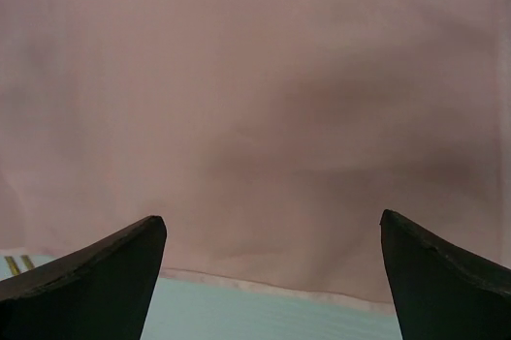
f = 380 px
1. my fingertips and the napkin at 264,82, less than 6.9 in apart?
Yep.
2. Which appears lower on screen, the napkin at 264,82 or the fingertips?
The fingertips.
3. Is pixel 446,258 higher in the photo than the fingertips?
Nope.
